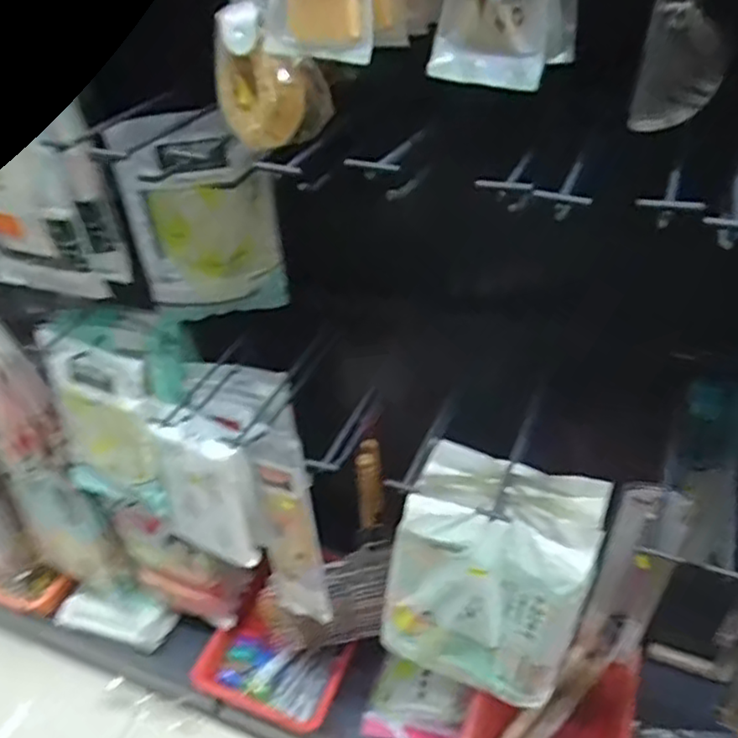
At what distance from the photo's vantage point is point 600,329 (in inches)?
35.86

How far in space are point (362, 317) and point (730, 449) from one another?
2.076 feet

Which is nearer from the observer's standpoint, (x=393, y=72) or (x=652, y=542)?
(x=393, y=72)

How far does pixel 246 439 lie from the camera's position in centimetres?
79.8

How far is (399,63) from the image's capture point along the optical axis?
0.593 m

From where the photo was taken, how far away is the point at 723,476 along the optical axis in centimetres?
88.4

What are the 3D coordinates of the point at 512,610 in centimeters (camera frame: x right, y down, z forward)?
(17.0, 28.5, 78.7)

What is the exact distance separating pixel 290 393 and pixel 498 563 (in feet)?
1.194

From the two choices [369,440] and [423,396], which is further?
[423,396]

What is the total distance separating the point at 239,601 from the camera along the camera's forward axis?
1239 mm

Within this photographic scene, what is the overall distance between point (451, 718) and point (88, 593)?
0.739 metres

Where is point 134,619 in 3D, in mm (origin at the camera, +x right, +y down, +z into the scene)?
(-454, 485, 1293)

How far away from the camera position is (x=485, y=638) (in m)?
0.833

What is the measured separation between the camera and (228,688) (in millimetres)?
1200

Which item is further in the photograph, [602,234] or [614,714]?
[614,714]

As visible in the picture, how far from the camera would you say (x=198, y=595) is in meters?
1.226

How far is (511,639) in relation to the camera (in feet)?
2.655

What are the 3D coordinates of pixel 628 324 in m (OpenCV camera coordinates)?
(0.336, -0.058, 0.864)

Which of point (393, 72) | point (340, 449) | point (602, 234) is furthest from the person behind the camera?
point (340, 449)

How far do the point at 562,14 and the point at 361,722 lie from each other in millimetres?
1174

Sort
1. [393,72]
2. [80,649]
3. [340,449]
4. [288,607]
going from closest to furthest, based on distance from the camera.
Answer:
[393,72] → [340,449] → [288,607] → [80,649]

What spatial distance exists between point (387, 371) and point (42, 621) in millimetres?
888

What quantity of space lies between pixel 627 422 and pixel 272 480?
1.815 feet
